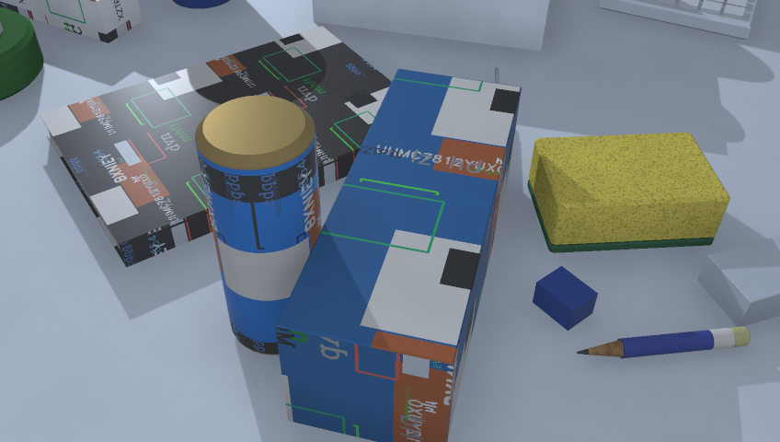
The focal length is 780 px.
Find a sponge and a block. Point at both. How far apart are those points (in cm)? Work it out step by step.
Sponge: at (625, 192), depth ≈ 45.8 cm
Block: at (565, 297), depth ≈ 42.6 cm
Offset across the image ≈ 7.2 cm
Depth offset = 45.8 - 42.6 = 3.2 cm
Straight-line distance = √(offset across the image² + depth offset²) = √(7.2² + 3.2²) = 7.9 cm
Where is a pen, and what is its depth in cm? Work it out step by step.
Pixel: (672, 343)
Edge pixels: (577, 352), (750, 335)
Size in the image = √((750 - 577)² + (352 - 335)²) = 174 px
Real size ≈ 9.5 cm
Depth = focal length · real size / size in the image = 780 · 9.5 / 174 = 42.6 cm
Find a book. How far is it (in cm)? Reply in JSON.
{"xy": [161, 119], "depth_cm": 54.3}
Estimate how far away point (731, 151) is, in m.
0.554
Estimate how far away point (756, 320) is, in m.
0.435
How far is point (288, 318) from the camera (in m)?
0.339
